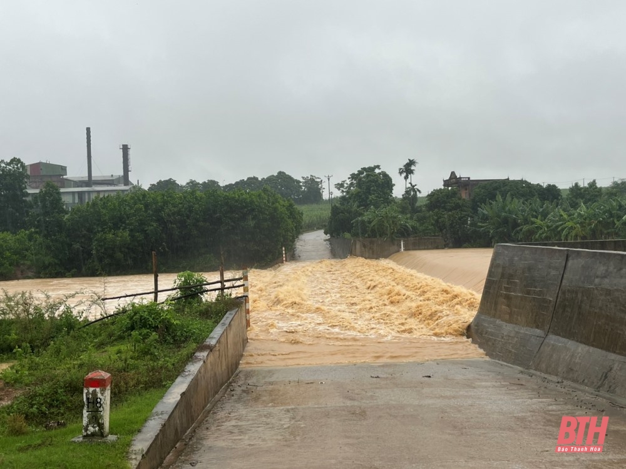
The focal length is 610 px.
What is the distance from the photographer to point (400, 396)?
7.59 metres

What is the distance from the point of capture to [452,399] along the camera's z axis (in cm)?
734

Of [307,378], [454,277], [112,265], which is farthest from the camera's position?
[112,265]

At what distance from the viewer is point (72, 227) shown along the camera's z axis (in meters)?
47.9

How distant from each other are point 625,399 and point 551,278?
118 inches

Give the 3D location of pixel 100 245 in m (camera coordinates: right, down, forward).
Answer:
(-16.11, 0.85, 46.25)

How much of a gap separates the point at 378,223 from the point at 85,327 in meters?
35.2

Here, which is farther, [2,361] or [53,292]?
[53,292]

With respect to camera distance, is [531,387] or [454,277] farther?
[454,277]

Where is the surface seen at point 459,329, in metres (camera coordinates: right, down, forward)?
(3.22, 2.08, 13.37)

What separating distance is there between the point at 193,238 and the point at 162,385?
43.2m

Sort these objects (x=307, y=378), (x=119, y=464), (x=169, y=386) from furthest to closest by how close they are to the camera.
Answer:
(x=307, y=378) → (x=169, y=386) → (x=119, y=464)

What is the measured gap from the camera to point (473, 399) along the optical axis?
24.1 feet

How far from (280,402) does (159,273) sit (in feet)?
141

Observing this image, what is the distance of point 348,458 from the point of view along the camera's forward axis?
5.14 m

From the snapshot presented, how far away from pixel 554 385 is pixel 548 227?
29.8 meters

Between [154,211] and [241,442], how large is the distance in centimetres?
4529

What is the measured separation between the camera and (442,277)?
2561 centimetres

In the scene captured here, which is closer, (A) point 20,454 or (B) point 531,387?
(A) point 20,454

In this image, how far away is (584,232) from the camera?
32406 millimetres

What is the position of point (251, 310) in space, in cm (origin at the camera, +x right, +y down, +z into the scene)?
(-200, 245, 1977)

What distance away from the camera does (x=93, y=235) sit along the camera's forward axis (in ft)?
156

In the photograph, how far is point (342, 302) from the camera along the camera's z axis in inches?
867
